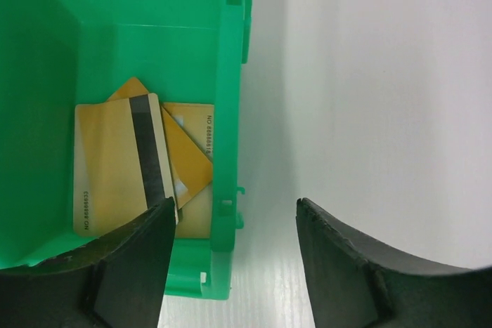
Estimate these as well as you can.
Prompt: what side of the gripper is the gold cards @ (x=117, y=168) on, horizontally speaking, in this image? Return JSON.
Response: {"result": "left"}

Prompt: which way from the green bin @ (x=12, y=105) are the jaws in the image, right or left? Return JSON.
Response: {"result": "right"}

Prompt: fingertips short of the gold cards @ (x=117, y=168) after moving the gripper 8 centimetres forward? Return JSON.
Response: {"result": false}

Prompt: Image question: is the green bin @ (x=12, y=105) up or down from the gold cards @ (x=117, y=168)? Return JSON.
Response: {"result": "up"}

